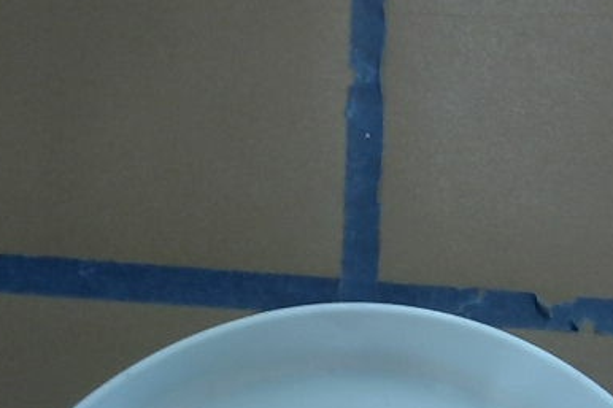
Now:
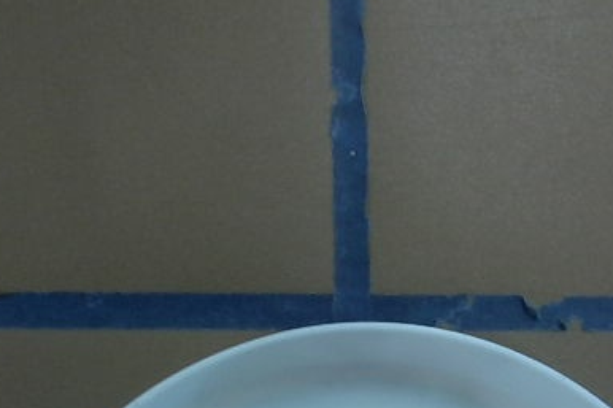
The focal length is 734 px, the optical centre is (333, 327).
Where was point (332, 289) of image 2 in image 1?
[339, 273]
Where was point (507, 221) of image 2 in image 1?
[522, 216]
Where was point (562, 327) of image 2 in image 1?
[574, 328]
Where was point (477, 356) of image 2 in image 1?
[489, 348]
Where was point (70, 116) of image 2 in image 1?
[75, 76]
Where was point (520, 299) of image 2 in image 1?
[532, 296]
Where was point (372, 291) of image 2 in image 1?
[380, 278]
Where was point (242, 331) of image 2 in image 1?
[241, 309]
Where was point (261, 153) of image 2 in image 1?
[272, 128]
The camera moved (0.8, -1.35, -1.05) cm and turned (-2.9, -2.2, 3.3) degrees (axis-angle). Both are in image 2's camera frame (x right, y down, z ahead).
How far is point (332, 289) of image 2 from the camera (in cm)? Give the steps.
Match in image 1: (339, 273)
Lens distortion: small
Corrected for the turn = (339, 273) rotated by (2.9, 2.2, -3.3) degrees = (363, 234)
Parallax in y = 234 - 289 = -55 px
Pixels from centre = 234 - 327 = -93 px
Depth = (focal length · move down - pixels from centre · move ahead) / parallax = (734 · (-1.35) - (-93) · (-1.05)) / (-55) = (-990.9 - 97.65) / (-55) = -1088.55 / (-55) = 19.8 cm
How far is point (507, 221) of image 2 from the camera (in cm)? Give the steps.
Match in image 1: (522, 216)
Lens distortion: small
Corrected for the turn = (522, 216) rotated by (2.9, 2.2, -3.3) degrees = (546, 165)
Parallax in y = 165 - 221 = -56 px
Pixels from centre = 165 - 327 = -162 px
Depth = (focal length · move down - pixels from centre · move ahead) / parallax = (734 · (-1.35) - (-162) · (-1.05)) / (-56) = (-990.9 - 170.1) / (-56) = -1161 / (-56) = 20.7 cm
